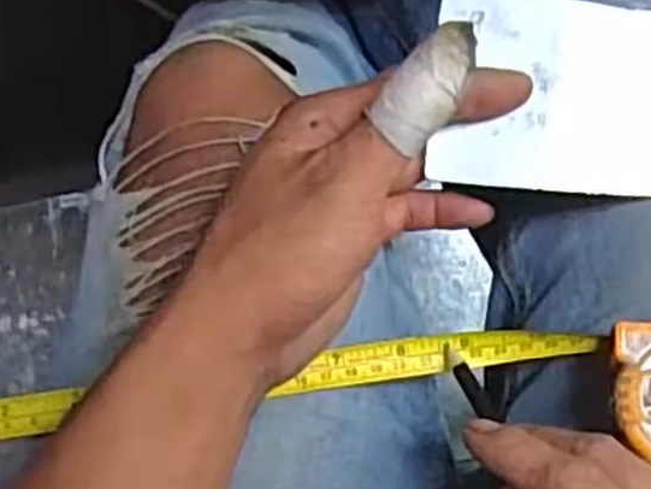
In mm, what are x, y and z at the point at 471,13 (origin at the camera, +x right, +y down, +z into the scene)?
(56, -88, 357)

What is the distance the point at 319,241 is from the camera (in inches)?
11.89

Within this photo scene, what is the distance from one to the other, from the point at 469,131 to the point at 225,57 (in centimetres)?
11.7

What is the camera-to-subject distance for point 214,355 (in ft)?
1.009

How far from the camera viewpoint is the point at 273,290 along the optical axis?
1.002 feet

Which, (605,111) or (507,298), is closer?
(605,111)

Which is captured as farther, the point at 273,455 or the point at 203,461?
the point at 273,455

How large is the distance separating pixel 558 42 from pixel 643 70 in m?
0.037

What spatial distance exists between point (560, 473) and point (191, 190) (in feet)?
0.582

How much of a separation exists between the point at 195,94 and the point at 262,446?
0.488ft

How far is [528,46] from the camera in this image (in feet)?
1.191

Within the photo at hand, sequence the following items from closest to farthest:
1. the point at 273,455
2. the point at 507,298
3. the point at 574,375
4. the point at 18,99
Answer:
the point at 273,455
the point at 574,375
the point at 507,298
the point at 18,99

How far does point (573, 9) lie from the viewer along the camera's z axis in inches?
14.34

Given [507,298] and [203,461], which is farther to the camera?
[507,298]

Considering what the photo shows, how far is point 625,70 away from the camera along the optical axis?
0.368 m

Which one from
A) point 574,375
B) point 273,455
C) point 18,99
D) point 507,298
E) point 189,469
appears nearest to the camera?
point 189,469

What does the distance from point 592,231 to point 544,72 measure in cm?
7.3

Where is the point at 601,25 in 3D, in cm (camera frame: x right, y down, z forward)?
(10.8, -8.6, 36.6)

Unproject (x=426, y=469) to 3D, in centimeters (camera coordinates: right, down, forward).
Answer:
(4.2, 9.3, 38.5)

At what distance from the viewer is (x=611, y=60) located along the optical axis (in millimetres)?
367

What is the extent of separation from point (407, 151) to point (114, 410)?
0.126 metres

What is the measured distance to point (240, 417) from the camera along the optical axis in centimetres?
31.9

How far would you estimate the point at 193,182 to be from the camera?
37.6 centimetres
